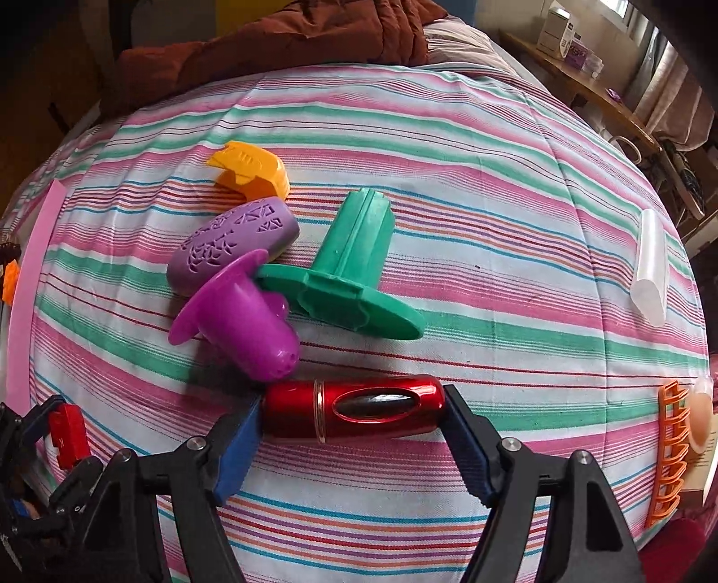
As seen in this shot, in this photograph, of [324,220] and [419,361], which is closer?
[419,361]

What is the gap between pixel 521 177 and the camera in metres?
0.17

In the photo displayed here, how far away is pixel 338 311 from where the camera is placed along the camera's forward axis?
0.362ft

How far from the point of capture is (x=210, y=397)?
116mm

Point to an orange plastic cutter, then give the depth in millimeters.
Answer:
(249,171), 136 millimeters

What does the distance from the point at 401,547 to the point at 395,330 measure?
10.3cm

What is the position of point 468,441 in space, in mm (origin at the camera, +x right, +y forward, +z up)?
(37, 77, -42)

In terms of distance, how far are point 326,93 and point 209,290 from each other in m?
0.23

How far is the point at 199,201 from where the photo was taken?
0.521 feet

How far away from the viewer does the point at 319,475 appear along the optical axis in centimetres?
10.6

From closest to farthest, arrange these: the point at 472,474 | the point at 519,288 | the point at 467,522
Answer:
the point at 472,474, the point at 467,522, the point at 519,288

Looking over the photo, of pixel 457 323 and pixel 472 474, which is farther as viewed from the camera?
pixel 457 323

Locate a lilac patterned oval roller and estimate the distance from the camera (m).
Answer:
(231, 245), 0.119 m

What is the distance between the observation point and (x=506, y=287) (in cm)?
14.1

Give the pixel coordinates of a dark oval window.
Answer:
(355, 409)

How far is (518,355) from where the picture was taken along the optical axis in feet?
0.42

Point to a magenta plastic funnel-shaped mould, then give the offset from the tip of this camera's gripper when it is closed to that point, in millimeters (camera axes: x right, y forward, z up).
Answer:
(238, 323), offset (-44, -31, 33)

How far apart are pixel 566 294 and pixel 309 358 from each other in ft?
0.54

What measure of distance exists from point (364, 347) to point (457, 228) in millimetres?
92

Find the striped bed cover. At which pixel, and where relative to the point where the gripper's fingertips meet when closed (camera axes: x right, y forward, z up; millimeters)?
[494, 189], offset (102, 38, 127)

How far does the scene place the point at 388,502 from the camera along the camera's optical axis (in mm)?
102

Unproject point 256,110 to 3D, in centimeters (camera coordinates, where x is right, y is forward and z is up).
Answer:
(-9.1, 19.6, 19.2)
